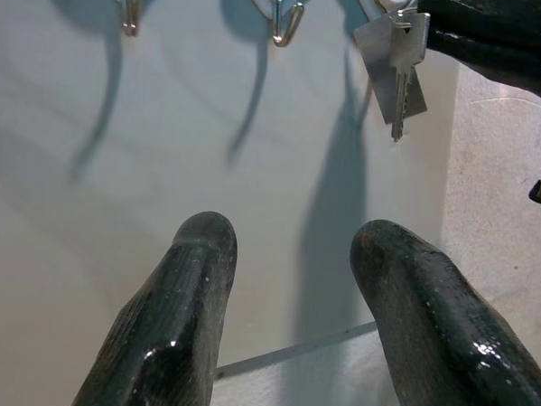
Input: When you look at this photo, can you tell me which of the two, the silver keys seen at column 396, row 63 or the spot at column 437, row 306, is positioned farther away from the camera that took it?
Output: The silver keys seen at column 396, row 63.
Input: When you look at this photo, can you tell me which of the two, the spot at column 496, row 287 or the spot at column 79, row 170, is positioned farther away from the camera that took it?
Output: The spot at column 496, row 287.
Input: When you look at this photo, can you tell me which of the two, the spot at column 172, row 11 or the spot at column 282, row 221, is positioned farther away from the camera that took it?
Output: The spot at column 282, row 221.
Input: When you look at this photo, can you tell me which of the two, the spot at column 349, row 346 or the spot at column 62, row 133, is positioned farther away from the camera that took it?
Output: The spot at column 349, row 346.
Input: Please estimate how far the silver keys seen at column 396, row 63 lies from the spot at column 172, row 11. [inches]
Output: Approximately 4.1 in.
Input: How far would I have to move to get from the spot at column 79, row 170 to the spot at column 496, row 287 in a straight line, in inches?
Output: Approximately 11.5 in.
